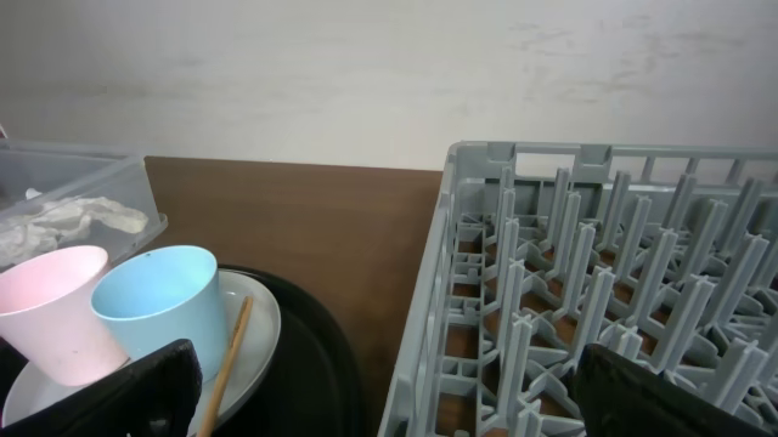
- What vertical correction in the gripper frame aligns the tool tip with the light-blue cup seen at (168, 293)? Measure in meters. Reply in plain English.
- The gripper's vertical error to the light-blue cup seen at (168, 293), expressed in its own frame, is 0.097 m down.
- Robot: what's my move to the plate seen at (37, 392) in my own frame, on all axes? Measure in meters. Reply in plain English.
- Along the gripper's own axes, the plate seen at (37, 392) is offset from the fingertips by 0.247 m left, 0.157 m down and 0.127 m forward.
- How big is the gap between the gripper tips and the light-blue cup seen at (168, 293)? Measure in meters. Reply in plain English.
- Distance from the fingertips to the light-blue cup seen at (168, 293): 0.248 m.
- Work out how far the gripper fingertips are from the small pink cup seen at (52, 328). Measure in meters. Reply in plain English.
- The Euclidean distance from the gripper fingertips to the small pink cup seen at (52, 328) is 0.262 m.
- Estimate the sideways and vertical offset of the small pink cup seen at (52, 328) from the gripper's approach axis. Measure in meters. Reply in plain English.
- Aligning the claw with the small pink cup seen at (52, 328) in the gripper's own frame takes 0.211 m left and 0.096 m down.
